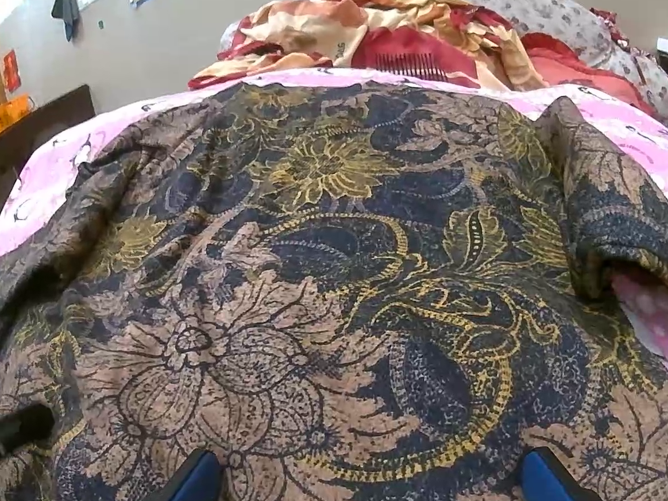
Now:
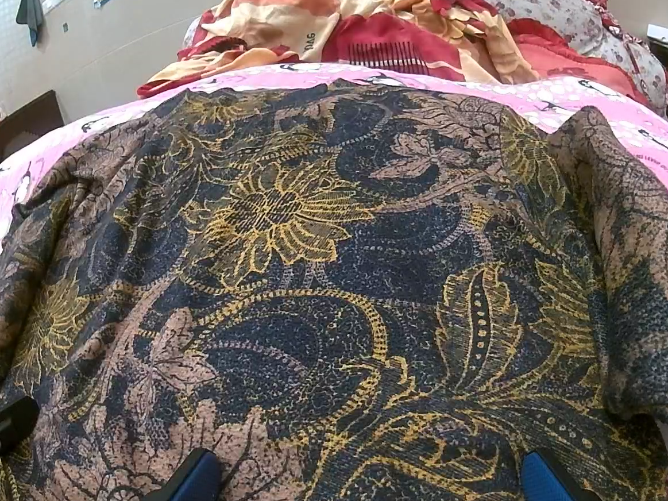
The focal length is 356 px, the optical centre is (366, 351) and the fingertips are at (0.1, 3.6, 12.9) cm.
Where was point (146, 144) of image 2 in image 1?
[210, 121]
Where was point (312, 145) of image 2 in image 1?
[351, 126]
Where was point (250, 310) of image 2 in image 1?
[305, 224]
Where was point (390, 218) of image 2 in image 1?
[411, 175]
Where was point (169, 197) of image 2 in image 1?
[234, 158]
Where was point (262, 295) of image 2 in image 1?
[315, 216]
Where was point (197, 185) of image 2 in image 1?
[259, 151]
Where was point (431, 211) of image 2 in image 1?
[441, 172]
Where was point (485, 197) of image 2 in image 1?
[482, 164]
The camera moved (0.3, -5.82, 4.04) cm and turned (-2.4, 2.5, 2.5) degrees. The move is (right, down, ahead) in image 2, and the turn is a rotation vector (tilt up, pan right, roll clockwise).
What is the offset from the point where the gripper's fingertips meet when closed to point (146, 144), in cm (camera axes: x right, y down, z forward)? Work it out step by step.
Same point in image 1: (210, 121)
Lens distortion: too large to triangulate
Depth ≈ 19.5 cm
Right of the camera ≈ -16.5 cm
Down from the camera ≈ -15.5 cm
Offset = (right, down, depth) - fingertips = (-16.5, -15.5, 19.5) - (0.1, 3.6, 12.9) = (-16.6, -19.1, 6.6) cm
Would closing now pinch that exact spot? no
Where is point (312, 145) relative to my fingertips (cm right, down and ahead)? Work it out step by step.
Same point in image 1: (351, 126)
Lens distortion: too large to triangulate
Depth ≈ 18.0 cm
Right of the camera ≈ -3.1 cm
Down from the camera ≈ -11.9 cm
Offset = (right, down, depth) - fingertips = (-3.1, -11.9, 18.0) - (0.1, 3.6, 12.9) = (-3.2, -15.5, 5.1) cm
Would closing now pinch that exact spot? no
